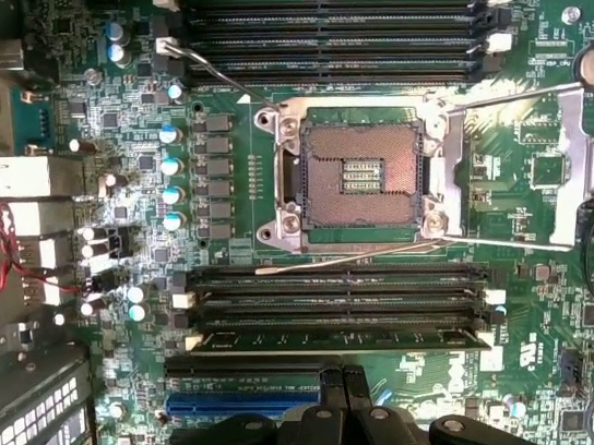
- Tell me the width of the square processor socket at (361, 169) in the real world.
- approximately 2.2 in
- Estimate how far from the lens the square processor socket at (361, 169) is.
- approximately 8.2 in
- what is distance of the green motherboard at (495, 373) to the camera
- approximately 8.8 in
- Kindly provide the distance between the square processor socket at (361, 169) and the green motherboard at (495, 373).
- approximately 5.0 in
